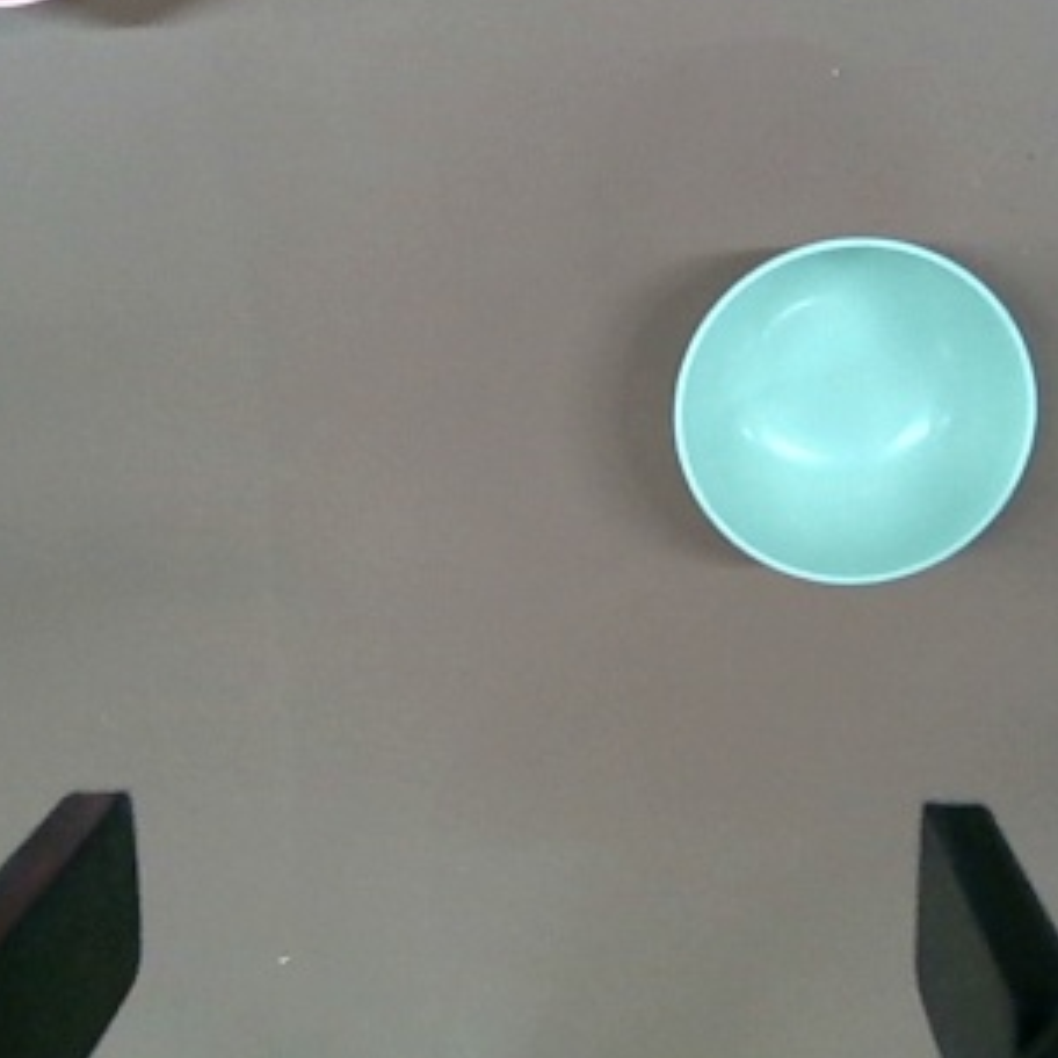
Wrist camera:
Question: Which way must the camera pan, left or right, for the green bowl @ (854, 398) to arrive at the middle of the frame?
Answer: Right.

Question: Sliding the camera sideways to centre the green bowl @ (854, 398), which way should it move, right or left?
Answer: Right.

